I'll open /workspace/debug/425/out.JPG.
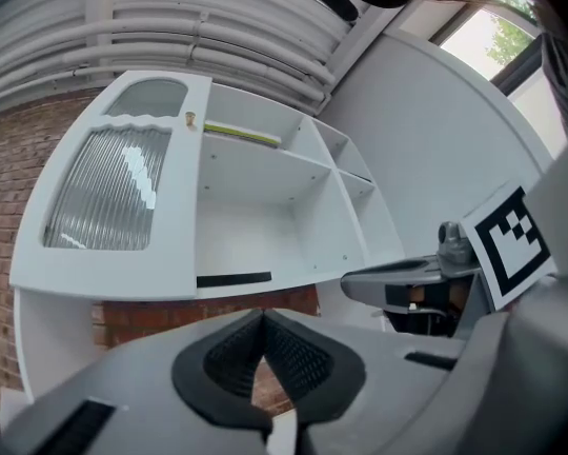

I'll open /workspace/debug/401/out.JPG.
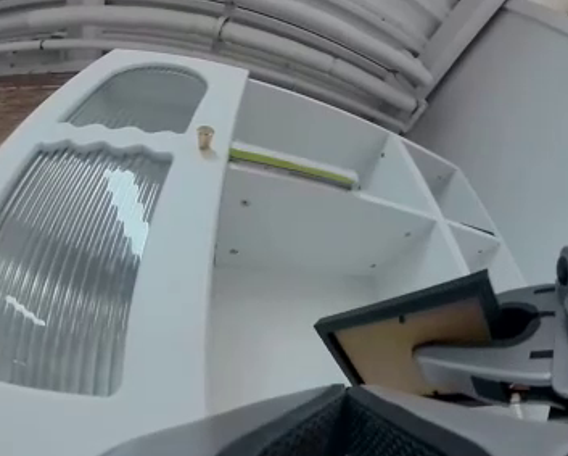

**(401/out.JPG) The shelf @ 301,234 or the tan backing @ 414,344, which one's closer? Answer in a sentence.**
Comparing how far the tan backing @ 414,344 and the shelf @ 301,234 are from the camera, the nearer is the tan backing.

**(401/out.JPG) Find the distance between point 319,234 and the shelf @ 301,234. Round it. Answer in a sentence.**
In the real scene, point 319,234 and the shelf @ 301,234 are separated by 3 cm, point to point.

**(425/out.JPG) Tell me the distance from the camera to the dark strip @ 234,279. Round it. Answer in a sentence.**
Along the camera's viewing axis, the dark strip @ 234,279 is 21 cm out.

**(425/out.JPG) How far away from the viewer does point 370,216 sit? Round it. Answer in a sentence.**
From where the picture was taken, point 370,216 is about 65 cm away.

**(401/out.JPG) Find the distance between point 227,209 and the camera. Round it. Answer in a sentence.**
The z-distance from the camera to point 227,209 is 37 cm.

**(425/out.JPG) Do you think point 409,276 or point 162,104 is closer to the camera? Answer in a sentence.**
Measured from the camera, the closer of point 409,276 and point 162,104 is point 409,276.

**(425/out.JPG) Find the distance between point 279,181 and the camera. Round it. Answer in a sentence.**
The range from the camera to point 279,181 is 49 cm.

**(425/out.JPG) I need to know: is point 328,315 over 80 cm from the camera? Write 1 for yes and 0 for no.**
0

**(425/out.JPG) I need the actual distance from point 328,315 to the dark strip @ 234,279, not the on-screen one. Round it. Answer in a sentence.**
Point 328,315 and the dark strip @ 234,279 are 43 cm apart.

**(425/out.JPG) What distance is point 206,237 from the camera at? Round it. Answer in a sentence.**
The distance from the camera to point 206,237 is 43 cm.

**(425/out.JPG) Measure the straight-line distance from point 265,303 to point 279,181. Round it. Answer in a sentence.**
Measured point to point, point 265,303 and point 279,181 are 41 cm apart.

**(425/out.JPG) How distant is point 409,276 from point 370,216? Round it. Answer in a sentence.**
Measured point to point, point 370,216 and point 409,276 are 61 cm apart.

